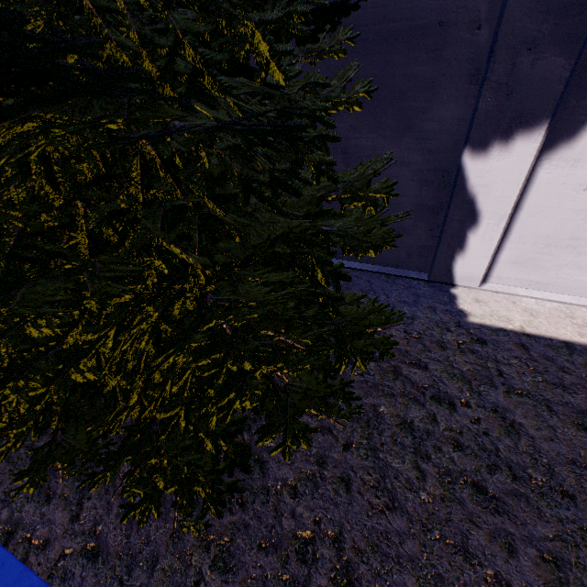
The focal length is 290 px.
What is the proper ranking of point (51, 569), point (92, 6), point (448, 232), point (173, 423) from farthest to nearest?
1. point (448, 232)
2. point (51, 569)
3. point (173, 423)
4. point (92, 6)

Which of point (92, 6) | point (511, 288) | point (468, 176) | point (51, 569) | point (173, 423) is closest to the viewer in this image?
point (92, 6)

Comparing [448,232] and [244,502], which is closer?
[244,502]

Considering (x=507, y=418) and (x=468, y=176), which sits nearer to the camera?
(x=507, y=418)

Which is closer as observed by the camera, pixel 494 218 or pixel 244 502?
pixel 244 502

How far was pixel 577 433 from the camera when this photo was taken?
3.88 m

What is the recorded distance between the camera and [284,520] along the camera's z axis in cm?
348

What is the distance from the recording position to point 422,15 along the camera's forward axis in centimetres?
392

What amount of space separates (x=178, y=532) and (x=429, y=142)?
259 inches

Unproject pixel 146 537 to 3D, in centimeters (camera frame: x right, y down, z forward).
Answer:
(-175, 290, 349)

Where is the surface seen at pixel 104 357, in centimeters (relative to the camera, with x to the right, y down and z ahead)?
(-201, 68, 312)

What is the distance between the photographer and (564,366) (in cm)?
459

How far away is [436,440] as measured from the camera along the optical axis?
3973 mm

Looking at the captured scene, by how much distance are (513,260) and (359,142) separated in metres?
3.62

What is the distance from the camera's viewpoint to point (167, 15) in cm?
194

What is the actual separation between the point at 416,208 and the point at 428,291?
171cm

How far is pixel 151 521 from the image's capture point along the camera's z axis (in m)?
3.60

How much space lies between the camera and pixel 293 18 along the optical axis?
199cm

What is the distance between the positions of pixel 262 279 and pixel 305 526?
119 inches

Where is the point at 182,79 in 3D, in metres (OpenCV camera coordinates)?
(-0.76, -1.46, 2.00)

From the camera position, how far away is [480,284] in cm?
593

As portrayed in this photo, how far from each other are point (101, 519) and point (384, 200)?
515cm

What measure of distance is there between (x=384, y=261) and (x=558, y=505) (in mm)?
4650
